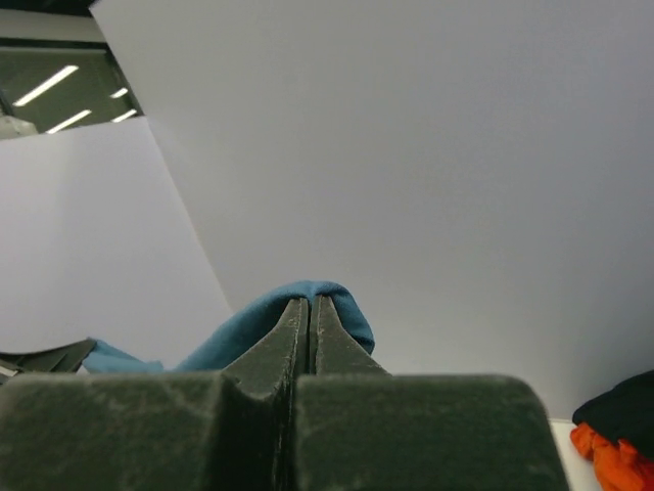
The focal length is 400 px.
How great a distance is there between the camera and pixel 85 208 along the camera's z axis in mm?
914

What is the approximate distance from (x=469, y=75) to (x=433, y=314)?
20.13 inches

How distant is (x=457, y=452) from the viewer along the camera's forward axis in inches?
1.17

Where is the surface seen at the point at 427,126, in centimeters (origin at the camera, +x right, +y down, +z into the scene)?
(18.3, -22.7, 75.0)

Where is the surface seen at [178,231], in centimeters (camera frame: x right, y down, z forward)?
(-42.4, -4.5, 112.1)

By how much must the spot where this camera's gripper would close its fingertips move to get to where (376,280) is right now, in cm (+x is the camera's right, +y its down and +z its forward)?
(11.7, 5.9, 80.9)

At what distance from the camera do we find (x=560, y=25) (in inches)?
23.50

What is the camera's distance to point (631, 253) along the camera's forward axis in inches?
27.20

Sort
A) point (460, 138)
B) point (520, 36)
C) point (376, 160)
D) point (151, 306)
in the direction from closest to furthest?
1. point (520, 36)
2. point (460, 138)
3. point (376, 160)
4. point (151, 306)

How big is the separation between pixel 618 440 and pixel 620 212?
0.368 m

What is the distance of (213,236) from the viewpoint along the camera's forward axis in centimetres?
114.9

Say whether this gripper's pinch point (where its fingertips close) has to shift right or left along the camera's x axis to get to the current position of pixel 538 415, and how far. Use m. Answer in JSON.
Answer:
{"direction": "right", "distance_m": 0.023}

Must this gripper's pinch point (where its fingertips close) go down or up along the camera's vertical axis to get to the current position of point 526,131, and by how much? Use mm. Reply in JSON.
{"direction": "up", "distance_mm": 218}

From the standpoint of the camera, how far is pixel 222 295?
1.226m

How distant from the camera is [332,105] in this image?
2.681 feet

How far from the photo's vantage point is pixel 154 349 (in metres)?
1.016

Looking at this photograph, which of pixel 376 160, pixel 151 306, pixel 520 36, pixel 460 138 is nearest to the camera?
pixel 520 36

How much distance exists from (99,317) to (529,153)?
37.74 inches

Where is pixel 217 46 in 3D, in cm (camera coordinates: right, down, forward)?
(-24.9, -44.4, 87.9)

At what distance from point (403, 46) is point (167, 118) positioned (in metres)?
0.644

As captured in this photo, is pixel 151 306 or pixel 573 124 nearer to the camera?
pixel 573 124

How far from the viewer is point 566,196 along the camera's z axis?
699mm

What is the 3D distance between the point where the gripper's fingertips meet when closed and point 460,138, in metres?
0.673

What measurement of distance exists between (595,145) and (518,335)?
1.339 ft

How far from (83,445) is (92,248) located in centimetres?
103.1

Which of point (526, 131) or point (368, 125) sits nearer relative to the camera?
point (526, 131)
